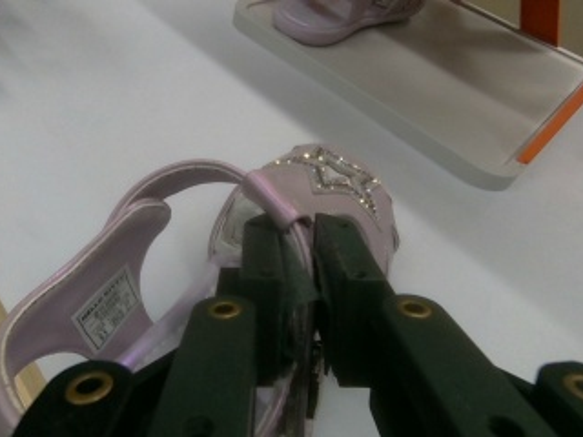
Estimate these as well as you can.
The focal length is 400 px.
Give me the depth of the point at (416,310). Measure in centimeters. -> 7.2 cm
Report the depth value at the point at (243,153). Measure in centimeters. -> 21.6 cm
Depth reading at the point at (540,59) (centimeters)? -> 38.1 cm
